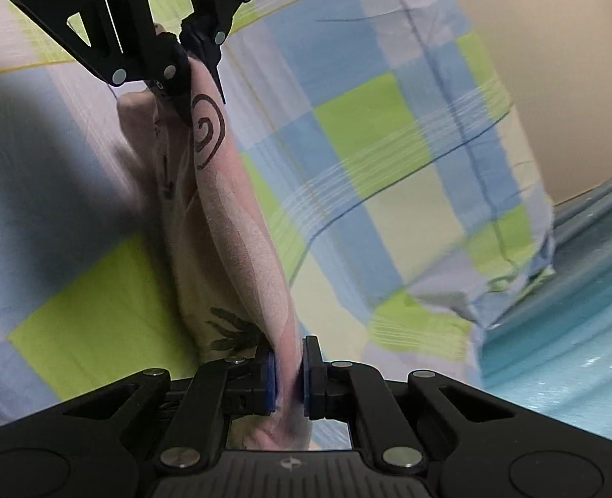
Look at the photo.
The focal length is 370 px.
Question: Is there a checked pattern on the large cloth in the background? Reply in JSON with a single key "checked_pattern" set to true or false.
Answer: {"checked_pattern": true}

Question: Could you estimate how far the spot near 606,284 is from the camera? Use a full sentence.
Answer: The range from the camera to the spot near 606,284 is 26.0 in.

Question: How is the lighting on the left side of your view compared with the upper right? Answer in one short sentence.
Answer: The left side is in shadow and looks darker than the upper right.

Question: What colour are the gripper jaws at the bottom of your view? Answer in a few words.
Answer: Black

